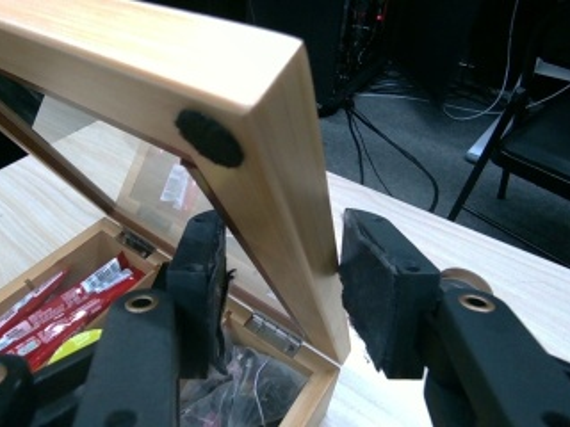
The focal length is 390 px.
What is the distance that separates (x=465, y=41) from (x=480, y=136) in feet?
1.406

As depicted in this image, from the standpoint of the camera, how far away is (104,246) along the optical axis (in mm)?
320

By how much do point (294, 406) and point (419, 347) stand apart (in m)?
0.170

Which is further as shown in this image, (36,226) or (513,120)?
(513,120)

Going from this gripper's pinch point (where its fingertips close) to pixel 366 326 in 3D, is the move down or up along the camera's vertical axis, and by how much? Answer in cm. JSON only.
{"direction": "down", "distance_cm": 1.9}

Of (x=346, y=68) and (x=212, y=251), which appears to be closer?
(x=212, y=251)

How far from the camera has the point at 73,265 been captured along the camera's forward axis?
30.0cm

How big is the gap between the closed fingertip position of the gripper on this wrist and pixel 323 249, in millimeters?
25

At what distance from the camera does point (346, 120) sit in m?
1.821

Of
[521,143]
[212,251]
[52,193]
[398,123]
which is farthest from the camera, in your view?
[398,123]

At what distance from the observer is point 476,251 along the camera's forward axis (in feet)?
1.377

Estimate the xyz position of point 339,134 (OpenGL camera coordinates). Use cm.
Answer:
(23.6, 35.0, -173.6)

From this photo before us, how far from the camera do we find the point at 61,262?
0.290 metres

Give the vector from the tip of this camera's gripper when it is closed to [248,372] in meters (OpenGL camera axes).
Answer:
(-0.022, -0.094, -0.129)

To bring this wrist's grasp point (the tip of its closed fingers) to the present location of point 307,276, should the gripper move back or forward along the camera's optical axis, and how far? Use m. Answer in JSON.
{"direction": "back", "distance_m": 0.024}

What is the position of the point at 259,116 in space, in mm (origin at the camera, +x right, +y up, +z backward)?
(-3, 12, -48)

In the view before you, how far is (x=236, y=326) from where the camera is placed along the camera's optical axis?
26.1 centimetres

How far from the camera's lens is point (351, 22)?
1.766 meters

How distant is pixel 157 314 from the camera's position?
64mm

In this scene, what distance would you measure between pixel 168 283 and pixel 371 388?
280mm

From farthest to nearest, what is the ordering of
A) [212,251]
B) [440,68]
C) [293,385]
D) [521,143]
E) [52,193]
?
[440,68]
[521,143]
[52,193]
[293,385]
[212,251]

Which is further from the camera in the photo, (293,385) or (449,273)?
(449,273)

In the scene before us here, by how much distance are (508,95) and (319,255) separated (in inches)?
82.63

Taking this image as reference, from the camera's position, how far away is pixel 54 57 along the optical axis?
62 mm

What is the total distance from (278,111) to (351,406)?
0.296 m

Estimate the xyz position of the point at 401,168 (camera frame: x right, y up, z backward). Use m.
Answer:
(0.458, 0.180, -1.579)

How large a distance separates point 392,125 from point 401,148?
0.182m
